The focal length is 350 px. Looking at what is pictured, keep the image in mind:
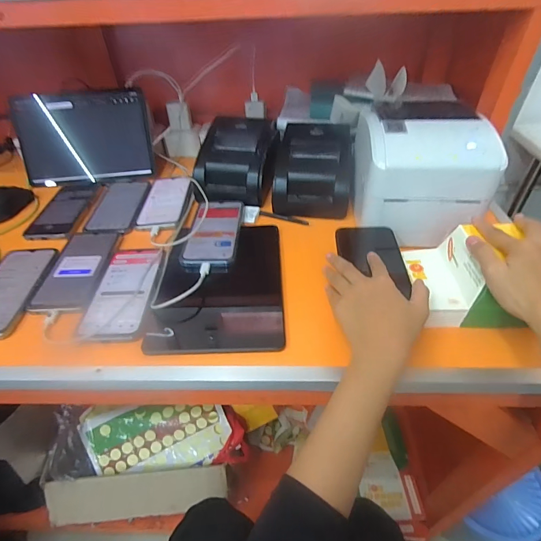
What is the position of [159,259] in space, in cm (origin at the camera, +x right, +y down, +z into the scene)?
(-16.2, -1.5, 51.2)

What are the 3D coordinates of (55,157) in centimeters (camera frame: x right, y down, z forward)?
(-43.3, -22.4, 71.0)

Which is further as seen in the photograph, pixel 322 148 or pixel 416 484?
pixel 416 484

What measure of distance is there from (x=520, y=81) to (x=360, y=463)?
0.58 m

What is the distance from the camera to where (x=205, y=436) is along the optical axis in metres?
0.79

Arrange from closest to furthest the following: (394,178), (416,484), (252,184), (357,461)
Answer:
(357,461), (394,178), (252,184), (416,484)

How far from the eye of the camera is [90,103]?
0.66m

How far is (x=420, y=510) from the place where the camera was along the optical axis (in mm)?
811

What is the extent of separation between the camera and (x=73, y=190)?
677 mm

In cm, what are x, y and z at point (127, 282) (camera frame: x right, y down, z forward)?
(-19.5, 1.7, 47.6)

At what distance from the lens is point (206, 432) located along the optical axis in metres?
0.79

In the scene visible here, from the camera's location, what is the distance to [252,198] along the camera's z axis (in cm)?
61.7

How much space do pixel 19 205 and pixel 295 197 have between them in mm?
511

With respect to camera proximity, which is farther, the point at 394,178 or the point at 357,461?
the point at 394,178

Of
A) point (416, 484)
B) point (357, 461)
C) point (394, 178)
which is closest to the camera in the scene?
point (357, 461)

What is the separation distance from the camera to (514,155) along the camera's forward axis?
36.02 inches

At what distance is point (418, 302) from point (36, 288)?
49.1cm

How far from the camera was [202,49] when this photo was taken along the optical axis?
876mm

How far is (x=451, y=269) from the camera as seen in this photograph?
1.429 ft

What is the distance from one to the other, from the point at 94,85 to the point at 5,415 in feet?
2.35

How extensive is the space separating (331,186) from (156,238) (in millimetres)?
293

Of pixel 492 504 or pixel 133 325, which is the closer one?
pixel 133 325

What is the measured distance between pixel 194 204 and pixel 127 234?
13.1cm
